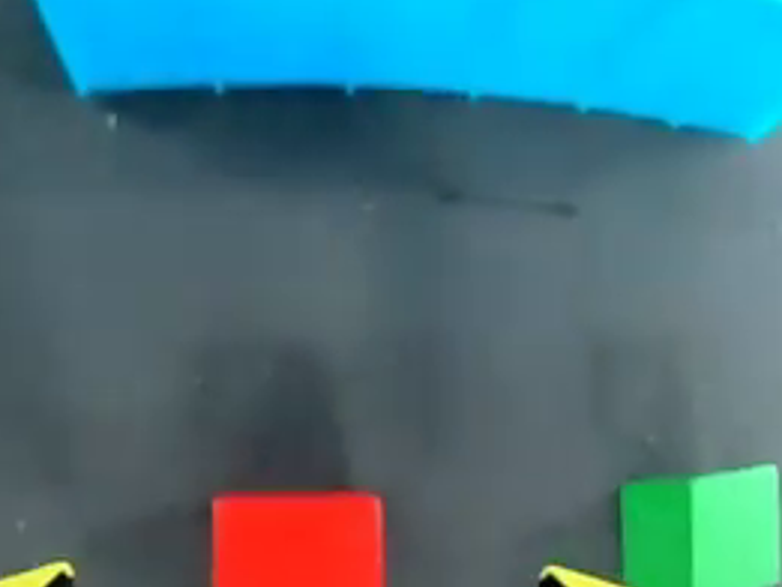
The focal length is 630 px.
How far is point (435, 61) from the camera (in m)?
0.146
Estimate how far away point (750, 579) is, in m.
0.111
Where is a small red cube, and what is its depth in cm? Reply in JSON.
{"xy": [298, 570], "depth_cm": 10.6}
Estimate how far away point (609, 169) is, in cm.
16.2
